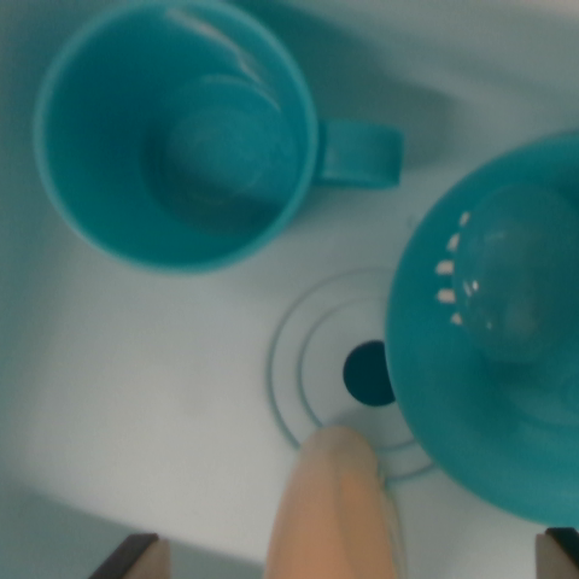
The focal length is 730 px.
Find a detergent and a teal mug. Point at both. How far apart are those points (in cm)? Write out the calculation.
Detergent: at (333, 507), depth ~ 15.5 cm
Teal mug: at (176, 133), depth ~ 19.2 cm
Gap across the image ~ 9.6 cm
Depth gap = 19.2 - 15.5 = 3.7 cm
Straight-line distance = sqrt(gap across the image**2 + depth gap**2) = sqrt(9.6**2 + 3.7**2) = 10.3 cm
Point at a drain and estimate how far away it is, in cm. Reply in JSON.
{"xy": [369, 372], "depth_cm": 20.2}
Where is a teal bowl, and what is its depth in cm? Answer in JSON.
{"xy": [568, 458], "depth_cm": 18.8}
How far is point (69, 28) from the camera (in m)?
0.17
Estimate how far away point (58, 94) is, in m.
0.16
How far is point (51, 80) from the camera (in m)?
0.15
